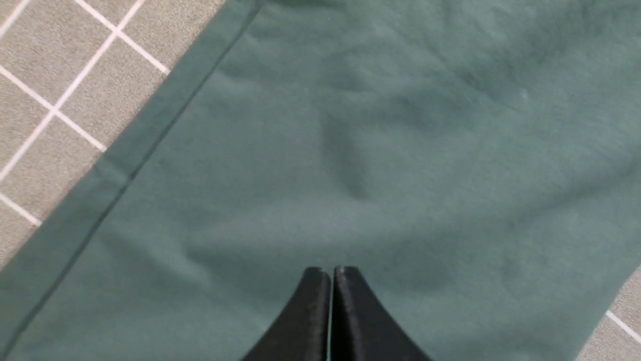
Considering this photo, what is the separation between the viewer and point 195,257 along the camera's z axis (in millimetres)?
211

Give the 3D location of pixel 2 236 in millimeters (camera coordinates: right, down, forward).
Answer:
(-149, 24, 211)

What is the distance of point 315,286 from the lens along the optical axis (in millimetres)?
101

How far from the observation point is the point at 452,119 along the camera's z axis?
0.209 meters

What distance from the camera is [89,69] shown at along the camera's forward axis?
209 millimetres

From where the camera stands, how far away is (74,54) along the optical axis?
0.682 feet

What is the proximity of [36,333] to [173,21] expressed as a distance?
15.8cm

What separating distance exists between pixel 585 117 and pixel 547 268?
7.5cm

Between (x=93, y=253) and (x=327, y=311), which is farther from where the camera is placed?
(x=93, y=253)

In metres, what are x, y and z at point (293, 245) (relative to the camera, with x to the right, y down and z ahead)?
(-0.013, 0.028, 0.211)

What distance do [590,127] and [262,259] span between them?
169 mm

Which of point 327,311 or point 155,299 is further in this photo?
point 155,299

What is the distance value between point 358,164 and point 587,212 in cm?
11.3

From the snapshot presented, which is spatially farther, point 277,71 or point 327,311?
point 277,71

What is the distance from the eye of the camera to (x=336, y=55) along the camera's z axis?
204 mm

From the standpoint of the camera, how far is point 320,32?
0.665 feet

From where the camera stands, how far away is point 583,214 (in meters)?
0.219

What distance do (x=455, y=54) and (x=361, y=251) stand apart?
0.331ft

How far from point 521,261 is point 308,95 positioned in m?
0.128

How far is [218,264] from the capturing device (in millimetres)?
212

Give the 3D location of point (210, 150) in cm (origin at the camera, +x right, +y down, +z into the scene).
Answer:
(-5.1, -1.6, 20.8)
